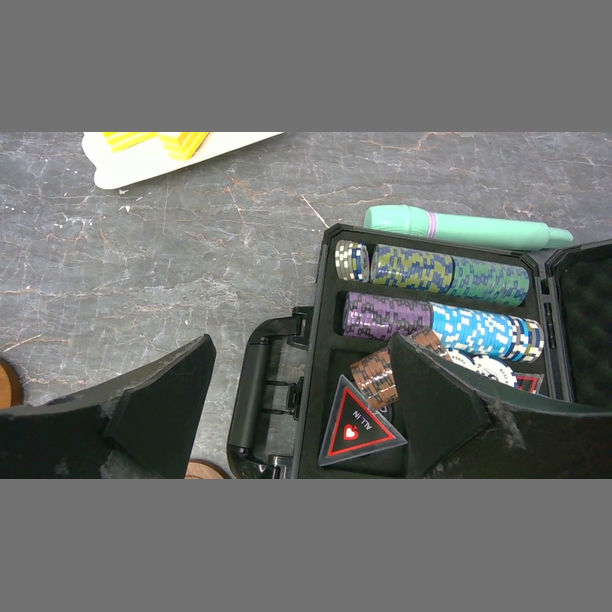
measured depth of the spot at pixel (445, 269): 27.2 centimetres
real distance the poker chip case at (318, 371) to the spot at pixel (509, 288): 18.4 centimetres
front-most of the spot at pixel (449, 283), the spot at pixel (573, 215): the spot at pixel (449, 283)
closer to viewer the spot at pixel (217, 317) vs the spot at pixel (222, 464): the spot at pixel (222, 464)
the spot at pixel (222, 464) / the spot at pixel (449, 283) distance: 25.5 centimetres
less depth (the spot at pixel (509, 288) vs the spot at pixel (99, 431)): the spot at pixel (99, 431)
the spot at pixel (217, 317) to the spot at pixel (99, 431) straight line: 25.6 centimetres
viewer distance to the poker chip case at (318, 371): 25.2 centimetres
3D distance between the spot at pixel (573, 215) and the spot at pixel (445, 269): 25.1 centimetres
